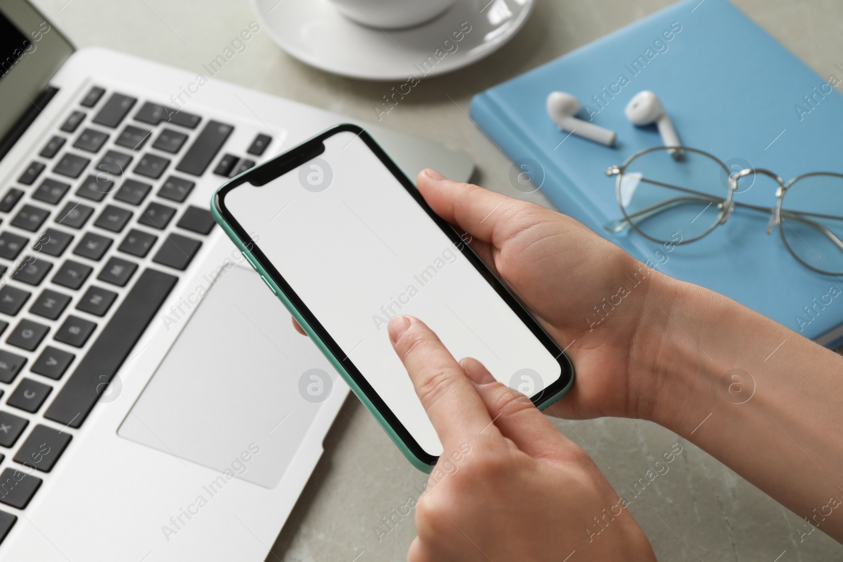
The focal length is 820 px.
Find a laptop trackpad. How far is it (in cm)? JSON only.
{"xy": [232, 385], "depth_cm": 32.2}
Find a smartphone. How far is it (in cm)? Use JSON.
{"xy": [379, 275], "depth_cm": 32.1}
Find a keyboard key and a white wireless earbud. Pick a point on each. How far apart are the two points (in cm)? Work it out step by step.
Keyboard key: at (111, 348), depth ≈ 32.6 cm
White wireless earbud: at (572, 124), depth ≈ 39.5 cm
Difference in the image plane ≈ 22.1 cm
Depth difference = 39.5 - 32.6 = 6.9 cm
Straight-line distance = √(difference in the image plane² + depth difference²) = √(22.1² + 6.9²) = 23.2 cm
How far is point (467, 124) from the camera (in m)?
0.418
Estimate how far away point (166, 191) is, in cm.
35.8
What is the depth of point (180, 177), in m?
0.361
